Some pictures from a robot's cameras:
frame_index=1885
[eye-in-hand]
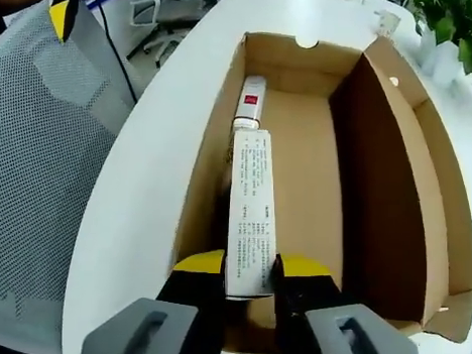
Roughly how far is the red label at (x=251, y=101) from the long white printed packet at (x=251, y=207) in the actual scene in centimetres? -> 14.9 cm.
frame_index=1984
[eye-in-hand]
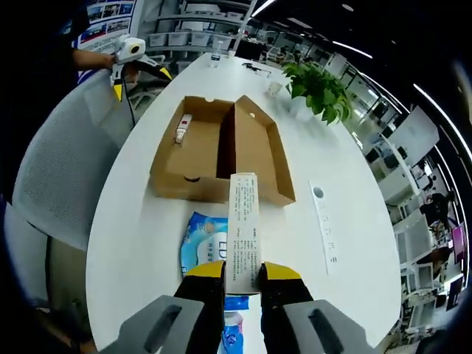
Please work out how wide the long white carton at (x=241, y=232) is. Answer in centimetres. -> 2.5 cm.
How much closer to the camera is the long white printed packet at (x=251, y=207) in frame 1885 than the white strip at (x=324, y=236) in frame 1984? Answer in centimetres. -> 25.3 cm.
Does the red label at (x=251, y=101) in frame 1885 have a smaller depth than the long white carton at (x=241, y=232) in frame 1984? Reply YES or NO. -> NO.
